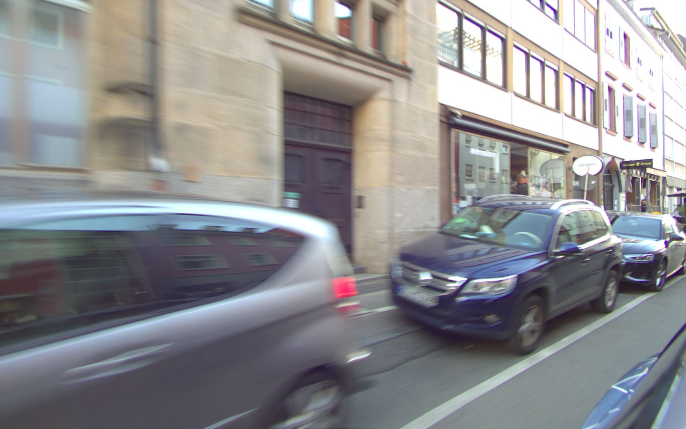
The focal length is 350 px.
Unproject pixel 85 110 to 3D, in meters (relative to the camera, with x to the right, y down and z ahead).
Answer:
(-3.48, -1.33, 4.88)

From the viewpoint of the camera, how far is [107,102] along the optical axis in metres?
4.60

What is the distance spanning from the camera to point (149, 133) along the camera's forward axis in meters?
4.52

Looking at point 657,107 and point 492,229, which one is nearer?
point 492,229

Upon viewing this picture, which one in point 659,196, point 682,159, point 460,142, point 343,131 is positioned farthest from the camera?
point 682,159

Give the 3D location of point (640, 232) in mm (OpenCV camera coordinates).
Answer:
(6485, 456, 7619)

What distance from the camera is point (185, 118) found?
480 cm

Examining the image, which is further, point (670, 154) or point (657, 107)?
point (670, 154)

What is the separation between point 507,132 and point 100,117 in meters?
10.1

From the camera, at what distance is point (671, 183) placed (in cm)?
2251

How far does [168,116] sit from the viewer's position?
4.67 m

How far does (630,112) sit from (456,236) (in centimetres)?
1964

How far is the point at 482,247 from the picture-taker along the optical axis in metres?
4.35

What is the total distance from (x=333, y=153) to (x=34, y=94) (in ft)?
15.4

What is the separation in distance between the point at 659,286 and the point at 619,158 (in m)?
13.4

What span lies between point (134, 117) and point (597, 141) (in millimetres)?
17769

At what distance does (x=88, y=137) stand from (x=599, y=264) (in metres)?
7.19

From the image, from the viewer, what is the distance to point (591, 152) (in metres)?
14.9

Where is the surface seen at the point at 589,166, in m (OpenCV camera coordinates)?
(9.42, -1.58, 13.30)

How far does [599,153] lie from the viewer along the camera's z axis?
15524mm

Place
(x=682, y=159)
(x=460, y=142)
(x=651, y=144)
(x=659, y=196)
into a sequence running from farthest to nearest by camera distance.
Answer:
(x=682, y=159) → (x=659, y=196) → (x=651, y=144) → (x=460, y=142)

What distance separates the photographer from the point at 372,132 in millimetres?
7231

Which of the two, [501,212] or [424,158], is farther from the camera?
[424,158]
